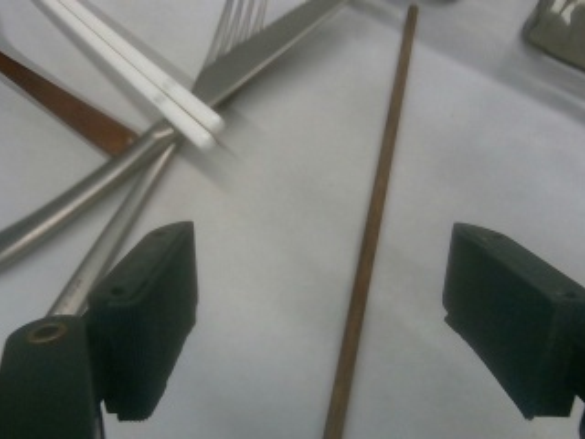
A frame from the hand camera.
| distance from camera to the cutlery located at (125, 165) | 17.4cm |
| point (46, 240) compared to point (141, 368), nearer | point (141, 368) |
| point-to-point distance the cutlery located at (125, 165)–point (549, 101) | 18.8cm |
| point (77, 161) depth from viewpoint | 18.9cm |
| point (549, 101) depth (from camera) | 17.5cm |
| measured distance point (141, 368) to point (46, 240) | 13.9cm |
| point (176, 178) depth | 18.1cm |
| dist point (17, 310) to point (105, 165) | 7.5cm |
